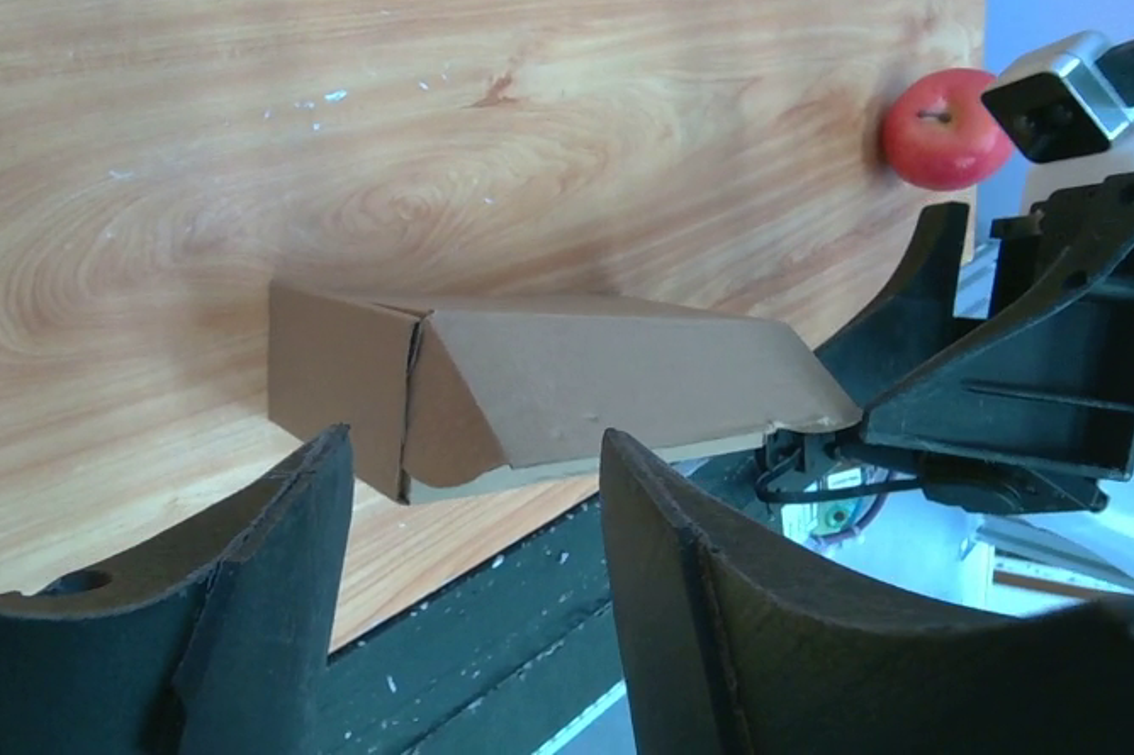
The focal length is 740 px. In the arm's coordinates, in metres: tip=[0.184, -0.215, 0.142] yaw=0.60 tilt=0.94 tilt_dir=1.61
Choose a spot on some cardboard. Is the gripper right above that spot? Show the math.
Cardboard: pixel (481, 385)
Going straight down, the gripper lands at: (244, 357)
Error right in the picture ≈ 0.021 m
Error up in the picture ≈ 0.006 m, ignoring height (the point only appears below the landing spot because of the viewpoint)
Picture right, in the arm's axes = (cos(yaw), sin(yaw)) = (cos(0.60), sin(0.60)) = (0.825, 0.565)
Picture up, in the arm's axes = (-sin(yaw), cos(yaw)) = (-0.565, 0.825)
Move = error right × picture right + error up × picture up = 0.021 × (0.825, 0.565) + 0.006 × (-0.565, 0.825) = (0.014, 0.017) m
New position = tip + move = (0.184, -0.215) + (0.014, 0.017) = (0.198, -0.198) m
Length of the move = √(0.014² + 0.017²) = 0.022 m
Lined up (within 0.02 m)? 0.022 ≥ 0.02, so no
